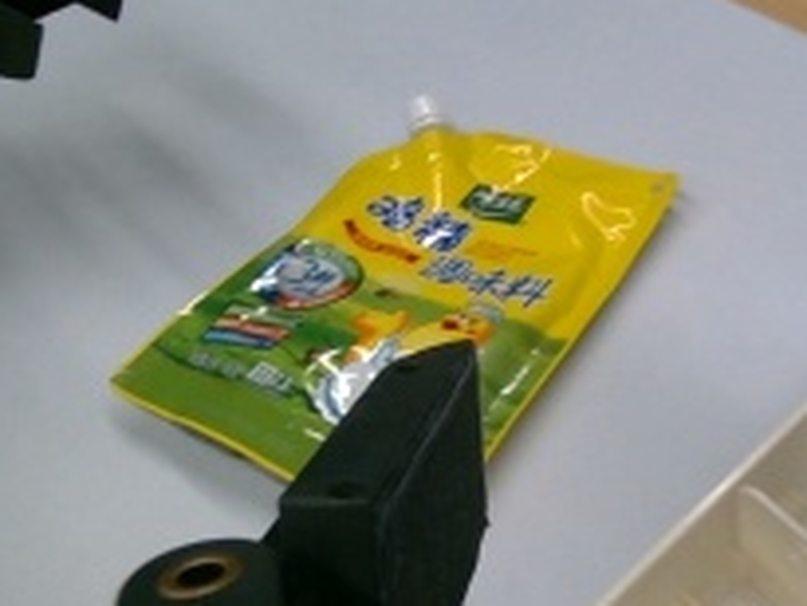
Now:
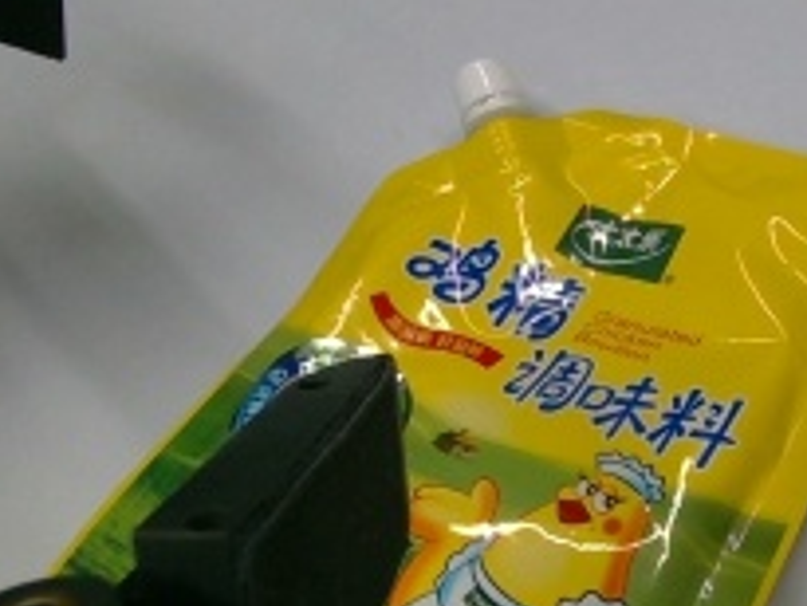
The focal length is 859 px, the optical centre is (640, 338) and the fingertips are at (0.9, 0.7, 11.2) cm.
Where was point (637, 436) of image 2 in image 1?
[491, 295]
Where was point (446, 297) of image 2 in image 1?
[390, 226]
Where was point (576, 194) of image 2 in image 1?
[474, 176]
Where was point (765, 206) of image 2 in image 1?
[584, 188]
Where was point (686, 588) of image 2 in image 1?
[509, 364]
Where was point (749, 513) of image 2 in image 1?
[548, 334]
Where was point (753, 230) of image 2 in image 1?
[575, 200]
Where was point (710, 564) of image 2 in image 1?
[524, 359]
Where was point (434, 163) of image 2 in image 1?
[390, 152]
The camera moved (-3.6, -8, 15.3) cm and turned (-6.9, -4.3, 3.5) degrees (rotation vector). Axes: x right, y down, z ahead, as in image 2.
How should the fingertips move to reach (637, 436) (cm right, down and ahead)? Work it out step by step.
Match in image 1: (491, 295)
Lens distortion: small
With the camera's turn undone = (491, 295) rotated by (6.9, 4.3, -3.5) degrees = (550, 198)
Disparity in y = 198 - 436 = -238 px
Pixels from centre = 198 - 338 = -140 px
Depth = (focal length × move down - pixels from centre × move ahead) / disparity = (859 × (-8) - (-140) × 15.3) / (-238) = (-6872 - (-2142)) / (-238) = -4730 / (-238) = 19.9 cm
Right of the camera = (x - centre x) × depth / focal length = (637 - 640) × 19.9 / 859 = -0.1 cm
Down from the camera = (y - centre y) × depth / focal length = (436 - 338) × 19.9 / 859 = 2.3 cm
Offset = (right, down, depth) - fingertips = (-0.1, 2.3, 19.9) - (0.9, 0.7, 11.2) = (-1.0, 1.6, 8.7) cm
If I closed now, would that point be between the fingertips? no
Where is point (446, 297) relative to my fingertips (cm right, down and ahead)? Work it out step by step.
Match in image 1: (390, 226)
Lens distortion: small
With the camera's turn undone = (390, 226) rotated by (6.9, 4.3, -3.5) degrees = (444, 136)
Disparity in y = 136 - 297 = -161 px
Pixels from centre = 136 - 338 = -202 px
Depth = (focal length × move down - pixels from centre × move ahead) / disparity = (859 × (-8) - (-202) × 15.3) / (-161) = (-6872 - (-3090.6)) / (-161) = -3781.4 / (-161) = 23.5 cm
Right of the camera = (x - centre x) × depth / focal length = (446 - 640) × 23.5 / 859 = -5.3 cm
Down from the camera = (y - centre y) × depth / focal length = (297 - 338) × 23.5 / 859 = -1.1 cm
Offset = (right, down, depth) - fingertips = (-5.3, -1.1, 23.5) - (0.9, 0.7, 11.2) = (-6.2, -1.8, 12.3) cm
If I closed now, would that point be between the fingertips? no
